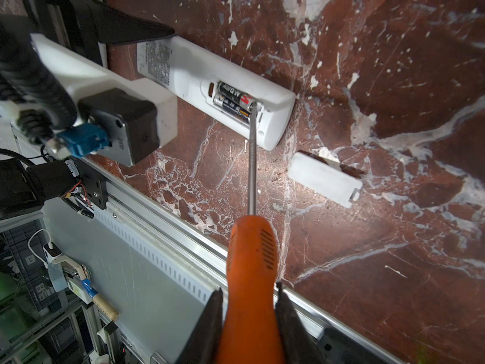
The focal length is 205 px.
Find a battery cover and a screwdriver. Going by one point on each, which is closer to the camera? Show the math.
Battery cover: at (325, 180), depth ≈ 17.4 cm
Screwdriver: at (251, 252), depth ≈ 8.3 cm
Comparison: 8.3 < 17.4
Answer: screwdriver
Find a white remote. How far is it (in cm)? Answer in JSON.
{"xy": [190, 72], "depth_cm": 19.3}
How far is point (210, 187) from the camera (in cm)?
25.4
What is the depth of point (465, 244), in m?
0.147
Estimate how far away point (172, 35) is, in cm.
19.4
